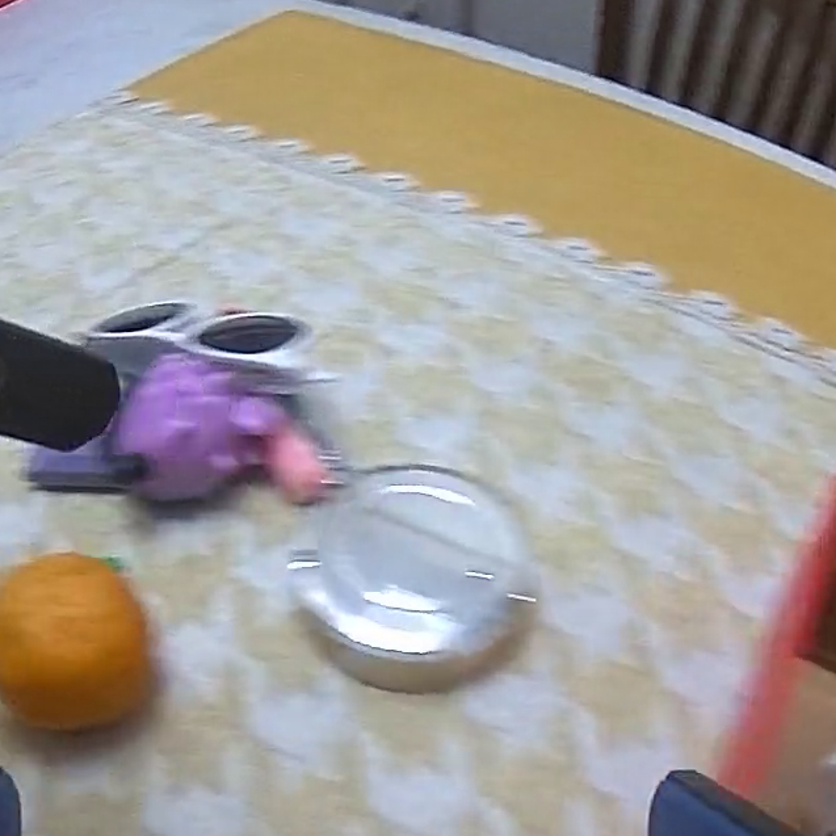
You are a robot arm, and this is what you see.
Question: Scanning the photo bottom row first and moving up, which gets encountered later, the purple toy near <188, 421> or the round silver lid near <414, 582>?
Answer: the purple toy

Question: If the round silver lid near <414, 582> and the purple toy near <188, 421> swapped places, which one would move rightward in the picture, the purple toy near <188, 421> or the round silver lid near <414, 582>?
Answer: the purple toy

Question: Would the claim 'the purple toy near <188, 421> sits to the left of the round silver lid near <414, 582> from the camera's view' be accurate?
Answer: yes

